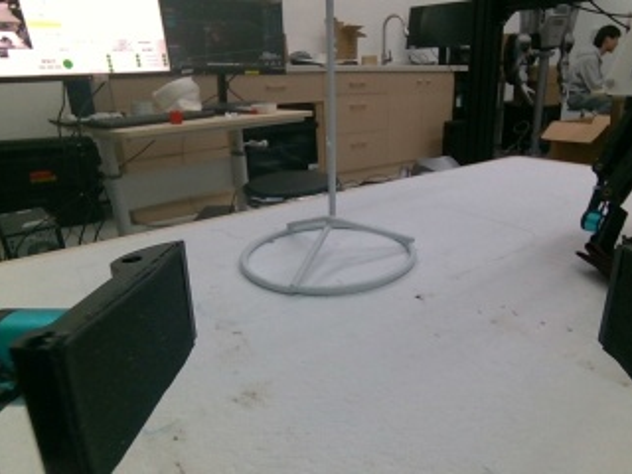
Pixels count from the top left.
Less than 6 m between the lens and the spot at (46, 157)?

yes

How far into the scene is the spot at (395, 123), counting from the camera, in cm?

321.9 cm

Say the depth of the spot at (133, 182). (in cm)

179.3 cm

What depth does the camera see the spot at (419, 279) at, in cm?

29.8 cm

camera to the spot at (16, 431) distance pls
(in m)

0.191 m

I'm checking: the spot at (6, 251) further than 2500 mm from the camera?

no

